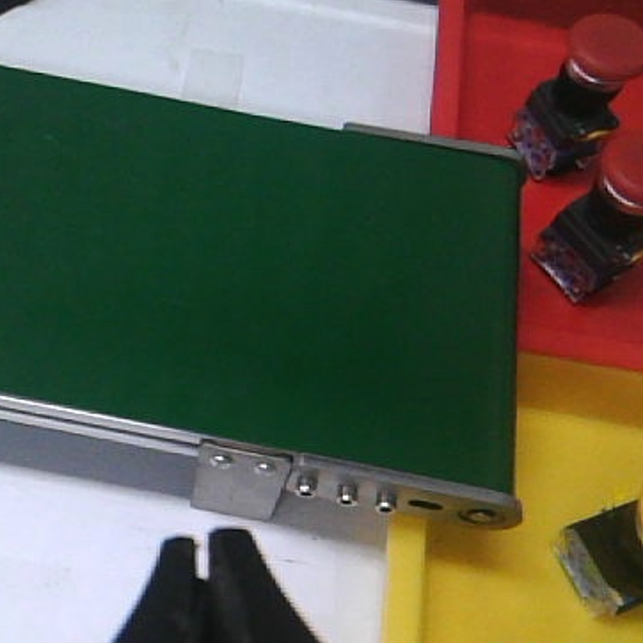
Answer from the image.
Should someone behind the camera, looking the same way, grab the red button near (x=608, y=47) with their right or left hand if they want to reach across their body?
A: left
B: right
A
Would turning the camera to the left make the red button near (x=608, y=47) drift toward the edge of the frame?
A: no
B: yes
B
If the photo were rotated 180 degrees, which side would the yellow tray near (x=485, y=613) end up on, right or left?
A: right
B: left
B
